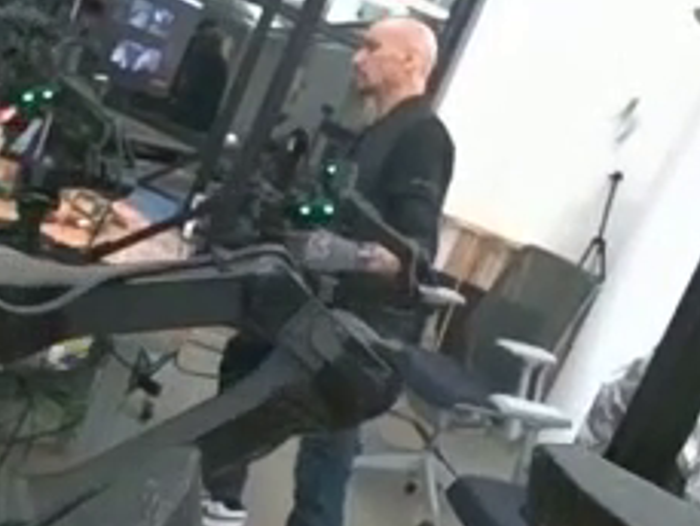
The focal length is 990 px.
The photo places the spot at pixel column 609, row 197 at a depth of 433 centimeters.
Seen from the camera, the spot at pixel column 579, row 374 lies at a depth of 399 centimeters.
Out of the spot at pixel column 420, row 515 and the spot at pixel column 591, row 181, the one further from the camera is the spot at pixel column 591, row 181.
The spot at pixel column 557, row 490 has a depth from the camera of 10 centimeters.
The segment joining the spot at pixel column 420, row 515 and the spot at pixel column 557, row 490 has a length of 372 centimeters.
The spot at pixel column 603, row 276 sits 432 centimeters from the camera.
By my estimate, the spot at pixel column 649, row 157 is 430 centimeters from the camera.
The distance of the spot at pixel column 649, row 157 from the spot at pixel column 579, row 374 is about 100 centimeters.
